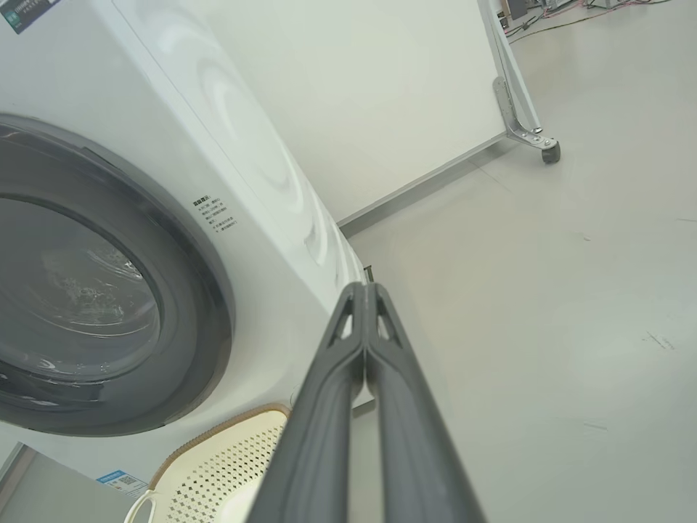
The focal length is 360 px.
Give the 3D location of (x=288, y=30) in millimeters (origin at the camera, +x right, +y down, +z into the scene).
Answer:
(-156, -597, 974)

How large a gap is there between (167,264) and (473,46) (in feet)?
3.437

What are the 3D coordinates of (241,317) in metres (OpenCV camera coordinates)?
(-0.152, 0.080, 0.502)

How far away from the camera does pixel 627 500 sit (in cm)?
36.9

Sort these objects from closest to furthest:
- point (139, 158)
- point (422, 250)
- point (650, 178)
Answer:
point (139, 158), point (650, 178), point (422, 250)

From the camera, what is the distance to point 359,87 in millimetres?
1058

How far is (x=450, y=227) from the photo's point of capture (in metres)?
1.030

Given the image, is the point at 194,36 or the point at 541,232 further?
the point at 541,232

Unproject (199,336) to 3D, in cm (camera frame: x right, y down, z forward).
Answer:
(-19.3, 9.8, 45.7)

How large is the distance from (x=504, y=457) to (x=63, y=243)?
622mm

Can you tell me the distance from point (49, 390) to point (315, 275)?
39.0cm

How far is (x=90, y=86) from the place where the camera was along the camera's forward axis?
1.172 feet

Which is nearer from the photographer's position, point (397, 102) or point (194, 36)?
point (194, 36)

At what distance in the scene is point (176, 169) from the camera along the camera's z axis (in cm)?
40.0

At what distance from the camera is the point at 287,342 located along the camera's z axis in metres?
0.534

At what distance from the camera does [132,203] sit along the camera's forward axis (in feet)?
1.226

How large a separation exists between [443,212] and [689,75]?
79.7 centimetres

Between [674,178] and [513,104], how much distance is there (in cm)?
54.3

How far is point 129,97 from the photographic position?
366mm

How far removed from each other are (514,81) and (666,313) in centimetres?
85.8

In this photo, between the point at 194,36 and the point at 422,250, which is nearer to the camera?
the point at 194,36

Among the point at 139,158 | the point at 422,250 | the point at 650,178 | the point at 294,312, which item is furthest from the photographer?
the point at 422,250

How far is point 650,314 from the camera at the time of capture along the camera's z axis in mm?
530
